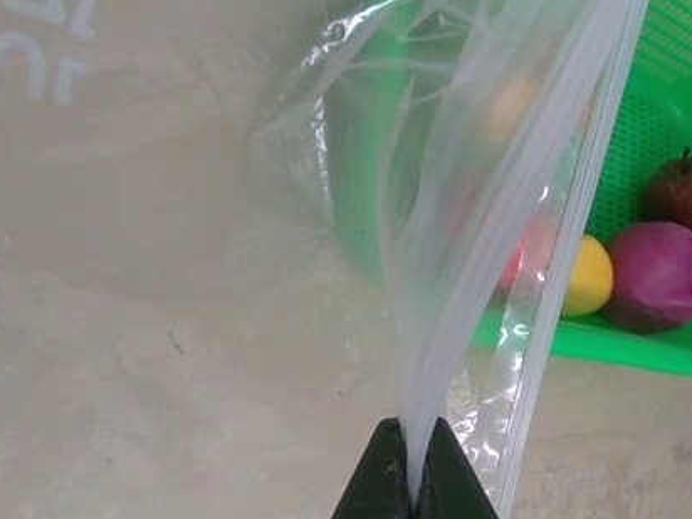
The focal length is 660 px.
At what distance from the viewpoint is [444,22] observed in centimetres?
36.2

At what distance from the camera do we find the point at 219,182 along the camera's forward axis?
331 mm

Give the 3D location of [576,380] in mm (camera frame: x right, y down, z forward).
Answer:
(157, 82, 437)

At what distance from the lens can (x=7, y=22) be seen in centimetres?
29.1

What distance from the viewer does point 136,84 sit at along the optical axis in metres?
0.315

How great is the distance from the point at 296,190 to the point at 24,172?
0.127 metres

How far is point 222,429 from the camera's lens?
32.1 cm

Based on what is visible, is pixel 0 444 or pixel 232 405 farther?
pixel 232 405

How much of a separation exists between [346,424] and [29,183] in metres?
0.192

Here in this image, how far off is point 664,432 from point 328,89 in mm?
352

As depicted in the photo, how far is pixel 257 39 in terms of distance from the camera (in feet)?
1.136

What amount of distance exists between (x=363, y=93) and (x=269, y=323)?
0.138 m

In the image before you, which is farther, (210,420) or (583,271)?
(583,271)

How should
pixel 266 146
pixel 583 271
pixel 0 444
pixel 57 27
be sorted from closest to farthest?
pixel 0 444, pixel 57 27, pixel 266 146, pixel 583 271

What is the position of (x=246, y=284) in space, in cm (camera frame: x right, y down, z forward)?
(-4.9, 1.2, 33.2)

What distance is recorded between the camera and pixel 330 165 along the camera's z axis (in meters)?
0.359

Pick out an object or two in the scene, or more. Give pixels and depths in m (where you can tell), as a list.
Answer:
- bag [207, 126]: 0.331 m
- zipper [607, 93]

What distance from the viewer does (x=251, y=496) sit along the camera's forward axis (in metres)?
0.325
